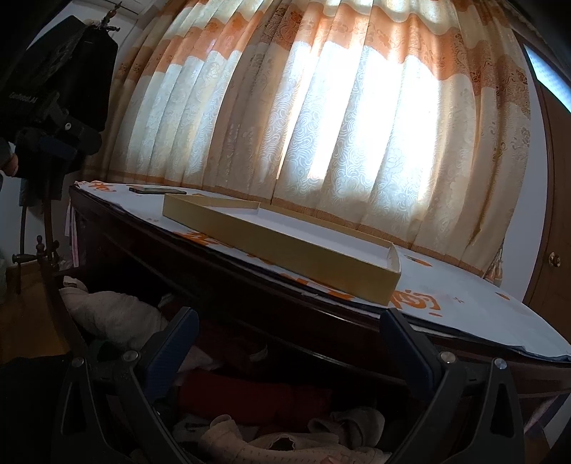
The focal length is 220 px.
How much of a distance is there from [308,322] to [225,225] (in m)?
0.13

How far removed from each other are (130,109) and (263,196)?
3.879 feet

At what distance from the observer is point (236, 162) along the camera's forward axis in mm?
780

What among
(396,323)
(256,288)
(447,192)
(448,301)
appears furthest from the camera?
(447,192)

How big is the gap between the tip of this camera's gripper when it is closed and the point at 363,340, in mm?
65

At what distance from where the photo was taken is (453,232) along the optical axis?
555 mm

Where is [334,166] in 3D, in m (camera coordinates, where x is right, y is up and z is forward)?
(0.147, 0.254, 0.659)

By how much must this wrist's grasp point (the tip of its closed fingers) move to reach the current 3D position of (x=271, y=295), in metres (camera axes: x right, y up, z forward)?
(-0.014, 0.000, 0.032)

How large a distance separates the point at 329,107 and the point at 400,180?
336 mm

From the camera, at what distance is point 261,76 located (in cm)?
66.4

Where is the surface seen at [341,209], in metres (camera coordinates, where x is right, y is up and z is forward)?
(0.172, 0.120, 0.695)

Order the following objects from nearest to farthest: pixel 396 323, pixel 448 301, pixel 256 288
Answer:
pixel 396 323, pixel 256 288, pixel 448 301

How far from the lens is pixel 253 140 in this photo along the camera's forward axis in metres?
0.74

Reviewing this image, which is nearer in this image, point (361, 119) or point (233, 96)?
point (361, 119)

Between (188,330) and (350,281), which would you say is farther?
(350,281)

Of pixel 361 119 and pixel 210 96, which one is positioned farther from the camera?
pixel 210 96

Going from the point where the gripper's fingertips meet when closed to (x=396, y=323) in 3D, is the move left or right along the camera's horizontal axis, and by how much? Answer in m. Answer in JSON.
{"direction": "right", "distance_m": 0.049}

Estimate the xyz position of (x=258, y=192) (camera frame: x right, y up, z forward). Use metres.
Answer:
(-0.110, 0.197, 0.784)

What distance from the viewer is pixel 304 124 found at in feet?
2.16

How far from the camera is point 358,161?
63.5 centimetres

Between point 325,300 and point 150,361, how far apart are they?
12.4cm

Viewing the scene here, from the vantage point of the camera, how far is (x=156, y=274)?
8.62 inches

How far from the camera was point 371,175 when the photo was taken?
2.077 feet

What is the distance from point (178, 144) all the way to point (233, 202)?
2.150 feet

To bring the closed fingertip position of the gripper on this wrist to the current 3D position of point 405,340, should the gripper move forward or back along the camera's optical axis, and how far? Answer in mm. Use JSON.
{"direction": "back", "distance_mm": 52}

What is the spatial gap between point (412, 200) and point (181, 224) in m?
0.64

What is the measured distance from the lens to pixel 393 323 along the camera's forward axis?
91 millimetres
